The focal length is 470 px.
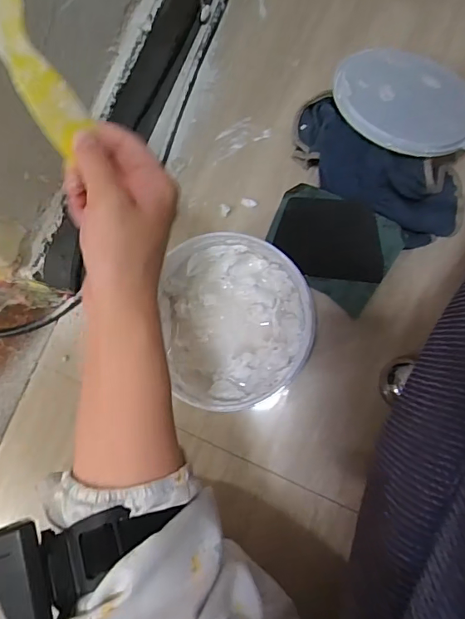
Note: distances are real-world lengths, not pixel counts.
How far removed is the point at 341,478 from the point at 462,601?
0.991 feet

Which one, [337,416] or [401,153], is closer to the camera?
[401,153]

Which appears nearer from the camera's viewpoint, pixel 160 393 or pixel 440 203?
pixel 160 393

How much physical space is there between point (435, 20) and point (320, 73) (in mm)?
141

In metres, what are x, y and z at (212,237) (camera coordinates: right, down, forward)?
(-0.019, -0.067, 0.433)

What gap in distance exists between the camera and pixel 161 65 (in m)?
0.548

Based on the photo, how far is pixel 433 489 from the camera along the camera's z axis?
0.273 meters

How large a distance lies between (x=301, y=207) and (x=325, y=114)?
121 millimetres

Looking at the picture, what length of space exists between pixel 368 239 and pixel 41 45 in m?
0.334

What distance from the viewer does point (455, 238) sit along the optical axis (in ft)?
1.640

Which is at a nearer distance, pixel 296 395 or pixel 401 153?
pixel 401 153

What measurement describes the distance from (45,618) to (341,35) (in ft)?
2.002

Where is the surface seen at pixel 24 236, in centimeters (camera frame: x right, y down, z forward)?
(-18.8, -6.7, 42.3)

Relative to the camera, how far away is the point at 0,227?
15.58 inches

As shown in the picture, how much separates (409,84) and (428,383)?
342mm

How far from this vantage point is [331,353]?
50.5cm

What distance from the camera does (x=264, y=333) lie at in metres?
0.455

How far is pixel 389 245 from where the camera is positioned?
46.9 cm

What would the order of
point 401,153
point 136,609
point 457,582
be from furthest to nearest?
point 401,153 > point 136,609 > point 457,582

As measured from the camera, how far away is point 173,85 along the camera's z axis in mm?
561

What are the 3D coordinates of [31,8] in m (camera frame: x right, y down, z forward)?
(-0.145, -0.217, 0.337)

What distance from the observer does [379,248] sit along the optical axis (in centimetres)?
47.3

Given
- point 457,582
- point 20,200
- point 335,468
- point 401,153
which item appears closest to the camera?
point 457,582
